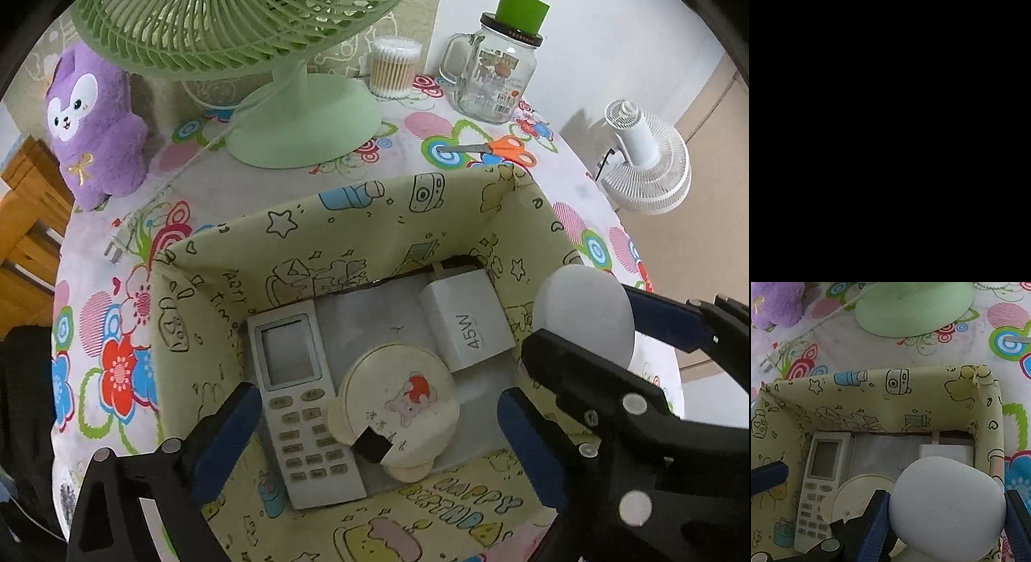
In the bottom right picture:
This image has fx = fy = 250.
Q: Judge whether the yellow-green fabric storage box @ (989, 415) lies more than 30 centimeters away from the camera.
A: no
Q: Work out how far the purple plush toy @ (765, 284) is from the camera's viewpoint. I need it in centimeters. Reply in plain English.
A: Its depth is about 32.0 centimeters.
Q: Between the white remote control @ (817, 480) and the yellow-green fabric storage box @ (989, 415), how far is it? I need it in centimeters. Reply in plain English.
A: Best guess: 16.4 centimeters.
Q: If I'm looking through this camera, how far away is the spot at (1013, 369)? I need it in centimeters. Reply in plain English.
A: Roughly 24.6 centimeters.
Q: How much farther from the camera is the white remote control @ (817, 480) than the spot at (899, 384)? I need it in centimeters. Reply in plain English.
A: About 6.0 centimeters.
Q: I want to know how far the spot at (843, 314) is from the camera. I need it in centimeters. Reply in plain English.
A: I'd say 36.2 centimeters.
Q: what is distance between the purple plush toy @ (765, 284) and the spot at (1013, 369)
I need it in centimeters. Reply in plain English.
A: About 38.3 centimeters apart.
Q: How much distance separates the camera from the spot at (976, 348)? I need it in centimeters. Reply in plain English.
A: Looks like 26.9 centimeters.
